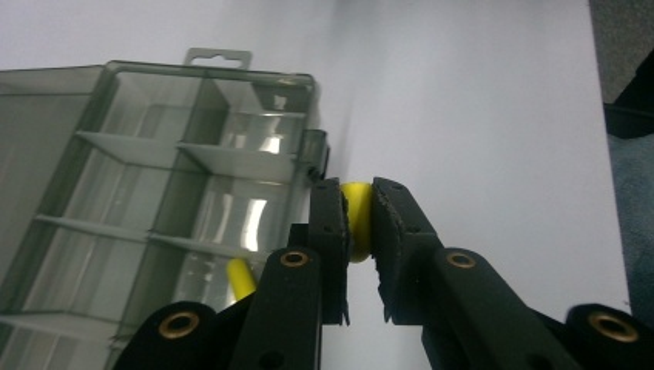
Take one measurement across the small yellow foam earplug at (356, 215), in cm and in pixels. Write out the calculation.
True size: about 2.1 cm
Edges: (356, 182), (356, 261)
Size in the image = 261 - 182 = 79 px
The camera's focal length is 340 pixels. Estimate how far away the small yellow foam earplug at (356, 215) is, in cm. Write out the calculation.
Distance = focal length * true size / size in the image = 340 * 2.1 / 79 = 9.0 cm
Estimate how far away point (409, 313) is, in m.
0.07
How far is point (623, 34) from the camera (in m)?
0.94
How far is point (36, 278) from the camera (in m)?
0.17
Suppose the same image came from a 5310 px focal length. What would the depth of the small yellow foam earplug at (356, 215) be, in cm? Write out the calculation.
Distance = focal length * true size / size in the image = 5310 * 2.1 / 79 = 141.2 cm
